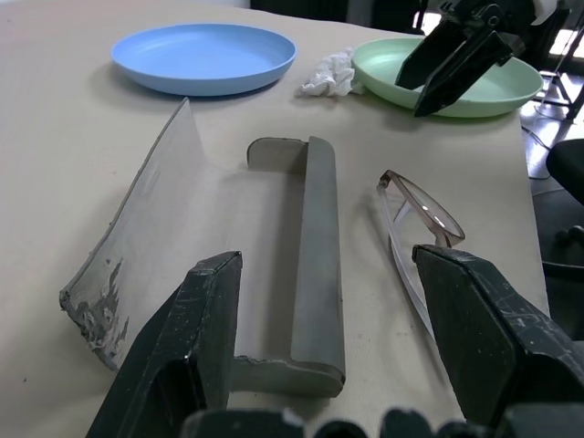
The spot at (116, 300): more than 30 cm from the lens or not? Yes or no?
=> no
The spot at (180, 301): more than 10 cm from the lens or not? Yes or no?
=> no
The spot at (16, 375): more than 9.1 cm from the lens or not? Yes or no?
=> yes
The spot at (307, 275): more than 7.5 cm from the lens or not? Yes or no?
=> yes
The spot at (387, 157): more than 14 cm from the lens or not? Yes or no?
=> yes
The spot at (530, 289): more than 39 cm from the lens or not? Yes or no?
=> no
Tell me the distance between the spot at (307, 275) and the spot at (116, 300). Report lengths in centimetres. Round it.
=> 7
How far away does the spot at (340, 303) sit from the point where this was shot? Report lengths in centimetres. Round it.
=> 13
